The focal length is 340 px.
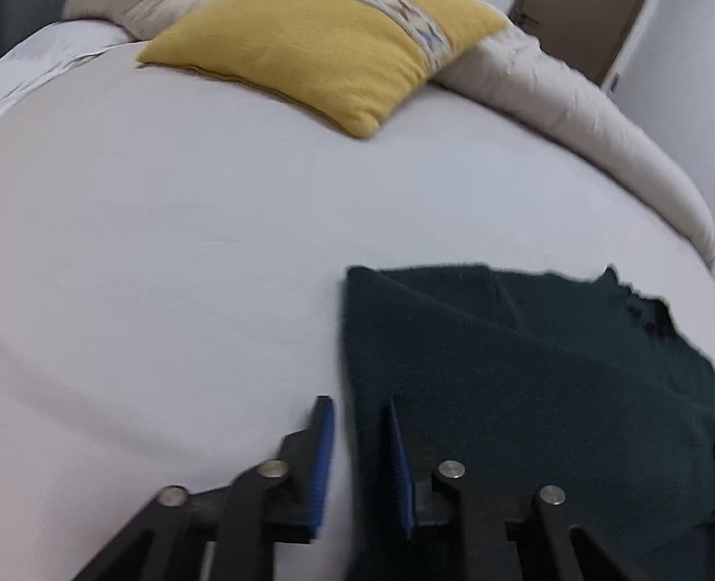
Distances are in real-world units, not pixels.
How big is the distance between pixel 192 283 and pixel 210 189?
0.260 feet

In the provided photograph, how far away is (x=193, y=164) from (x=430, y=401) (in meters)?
0.213

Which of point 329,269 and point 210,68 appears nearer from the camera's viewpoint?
point 329,269

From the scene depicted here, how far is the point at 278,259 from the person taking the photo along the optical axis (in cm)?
16.9

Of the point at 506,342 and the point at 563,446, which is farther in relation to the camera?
the point at 506,342

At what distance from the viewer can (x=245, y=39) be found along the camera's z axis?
294mm

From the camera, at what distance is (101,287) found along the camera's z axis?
0.129m

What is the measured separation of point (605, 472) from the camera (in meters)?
0.119

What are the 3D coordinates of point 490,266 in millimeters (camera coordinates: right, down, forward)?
(88, -17, 212)

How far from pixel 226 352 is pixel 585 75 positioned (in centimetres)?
258.9

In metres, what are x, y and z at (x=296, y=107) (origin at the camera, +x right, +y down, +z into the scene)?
(-0.062, -0.188, 0.305)

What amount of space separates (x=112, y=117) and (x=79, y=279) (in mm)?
225

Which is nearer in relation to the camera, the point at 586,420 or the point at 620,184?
the point at 586,420

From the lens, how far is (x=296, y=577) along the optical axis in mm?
81

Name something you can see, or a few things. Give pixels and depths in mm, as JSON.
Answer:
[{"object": "yellow pillow", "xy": [326, 42], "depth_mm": 282}, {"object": "beige duvet", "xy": [551, 86], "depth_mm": 444}, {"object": "sweater", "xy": [524, 377], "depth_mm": 145}]

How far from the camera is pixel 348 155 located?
259mm

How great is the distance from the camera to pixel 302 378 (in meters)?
0.131

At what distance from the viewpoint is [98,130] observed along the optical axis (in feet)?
0.713
